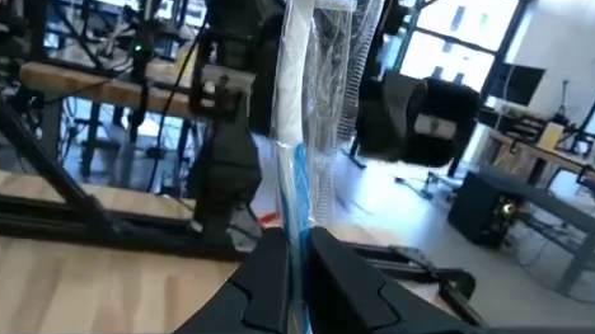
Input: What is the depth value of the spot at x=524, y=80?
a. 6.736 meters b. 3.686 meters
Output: b.
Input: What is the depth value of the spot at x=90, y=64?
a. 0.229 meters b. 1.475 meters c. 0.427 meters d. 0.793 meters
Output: b.
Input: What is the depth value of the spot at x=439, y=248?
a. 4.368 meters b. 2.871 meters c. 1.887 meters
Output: b.
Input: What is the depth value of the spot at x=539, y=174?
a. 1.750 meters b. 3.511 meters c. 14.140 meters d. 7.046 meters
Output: b.
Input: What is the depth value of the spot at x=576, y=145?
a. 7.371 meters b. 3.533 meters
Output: b.
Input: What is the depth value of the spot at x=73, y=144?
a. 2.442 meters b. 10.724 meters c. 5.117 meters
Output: a.
